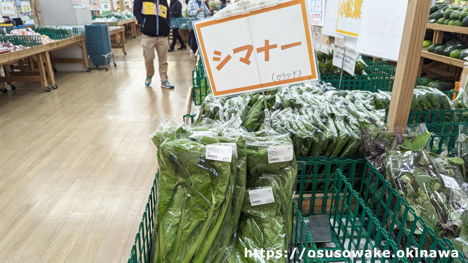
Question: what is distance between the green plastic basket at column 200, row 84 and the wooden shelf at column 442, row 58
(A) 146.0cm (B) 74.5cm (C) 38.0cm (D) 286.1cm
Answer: (D)

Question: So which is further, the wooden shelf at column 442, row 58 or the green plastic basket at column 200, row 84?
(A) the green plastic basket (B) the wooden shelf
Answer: (B)

